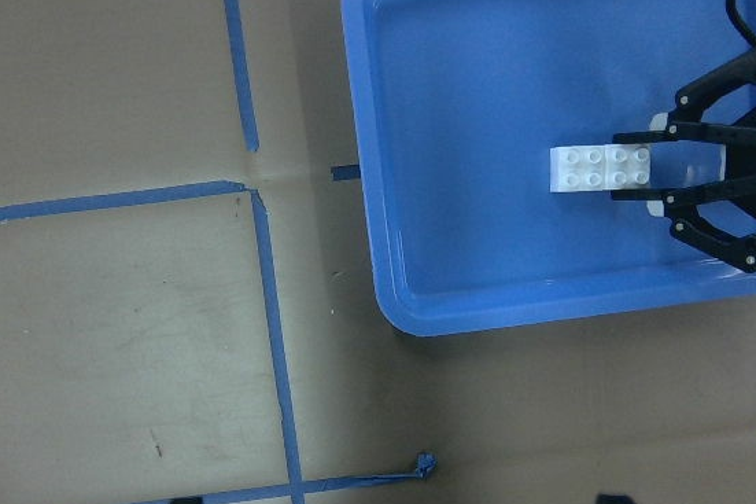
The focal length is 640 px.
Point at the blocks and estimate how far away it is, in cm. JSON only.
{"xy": [596, 169], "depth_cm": 45.2}
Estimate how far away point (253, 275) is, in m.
0.478
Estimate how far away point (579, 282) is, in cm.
47.9
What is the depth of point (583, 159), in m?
0.451
